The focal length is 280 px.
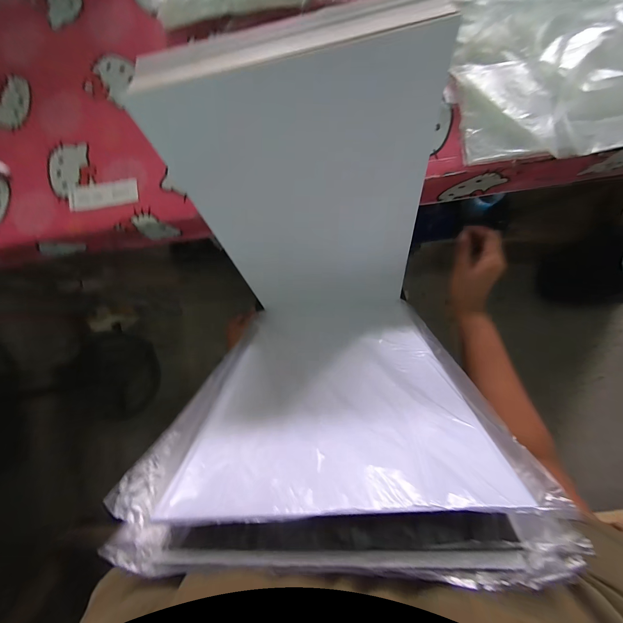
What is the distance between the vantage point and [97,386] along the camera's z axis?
1.31 metres

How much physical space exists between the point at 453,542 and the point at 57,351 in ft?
5.43

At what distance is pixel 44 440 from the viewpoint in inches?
56.03

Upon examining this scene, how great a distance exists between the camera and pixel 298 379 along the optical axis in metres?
0.32

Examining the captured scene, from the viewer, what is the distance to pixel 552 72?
33.2 cm

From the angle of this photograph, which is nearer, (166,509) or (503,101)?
(166,509)

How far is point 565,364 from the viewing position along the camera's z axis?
125.0cm

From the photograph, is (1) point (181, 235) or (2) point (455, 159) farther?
(1) point (181, 235)

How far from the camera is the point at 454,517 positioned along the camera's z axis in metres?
0.19

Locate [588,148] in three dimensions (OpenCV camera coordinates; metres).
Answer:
(0.323, -0.190, 0.322)

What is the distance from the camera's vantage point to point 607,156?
13.62 inches

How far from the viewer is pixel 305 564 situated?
186 millimetres

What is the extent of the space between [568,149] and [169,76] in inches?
16.98

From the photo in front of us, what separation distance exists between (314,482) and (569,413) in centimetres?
161.8

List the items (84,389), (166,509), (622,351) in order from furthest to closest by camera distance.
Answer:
(84,389) > (622,351) > (166,509)

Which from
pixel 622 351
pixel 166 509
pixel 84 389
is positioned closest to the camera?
pixel 166 509

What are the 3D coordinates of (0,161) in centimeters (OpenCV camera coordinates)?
(-46.8, -22.5, 41.5)

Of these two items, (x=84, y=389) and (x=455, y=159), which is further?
(x=84, y=389)

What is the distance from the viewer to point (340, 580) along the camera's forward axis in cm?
18.1

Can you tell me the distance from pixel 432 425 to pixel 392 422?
0.108 feet

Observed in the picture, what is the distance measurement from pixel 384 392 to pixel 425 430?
5.3 centimetres

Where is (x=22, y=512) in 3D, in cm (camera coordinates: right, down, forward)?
(-141.2, 98.3, 134.8)

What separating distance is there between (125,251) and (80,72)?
73.1cm
